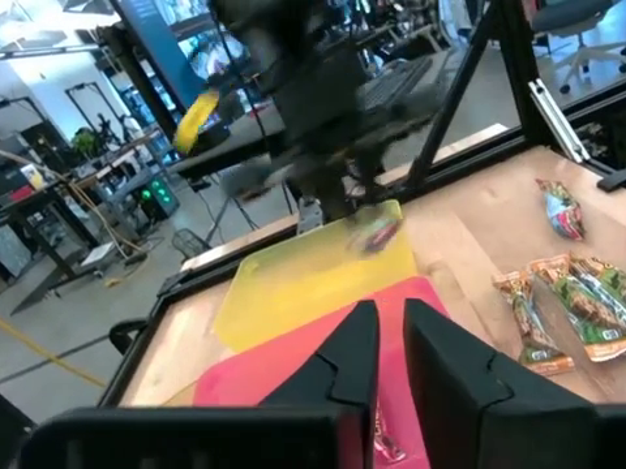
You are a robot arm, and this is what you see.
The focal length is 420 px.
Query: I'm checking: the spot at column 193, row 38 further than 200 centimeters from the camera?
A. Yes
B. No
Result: B
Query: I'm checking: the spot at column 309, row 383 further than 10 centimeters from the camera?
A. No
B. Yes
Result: A
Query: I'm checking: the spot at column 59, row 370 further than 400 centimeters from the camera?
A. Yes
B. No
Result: B
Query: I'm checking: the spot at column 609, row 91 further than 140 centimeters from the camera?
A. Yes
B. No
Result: B
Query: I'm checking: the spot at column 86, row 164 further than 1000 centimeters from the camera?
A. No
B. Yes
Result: A
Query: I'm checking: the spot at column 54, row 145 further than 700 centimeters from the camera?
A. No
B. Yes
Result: A
